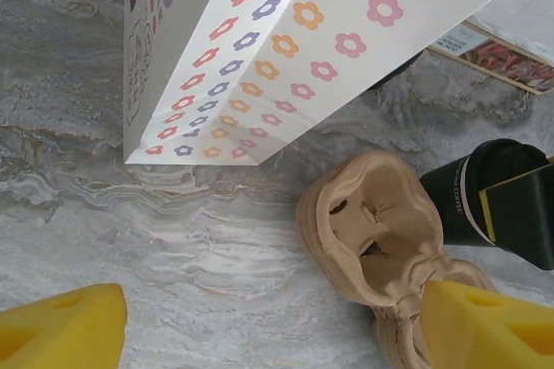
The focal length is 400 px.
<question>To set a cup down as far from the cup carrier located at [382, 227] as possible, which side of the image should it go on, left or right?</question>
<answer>Left</answer>
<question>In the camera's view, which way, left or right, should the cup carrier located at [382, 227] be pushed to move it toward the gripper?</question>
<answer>Left</answer>
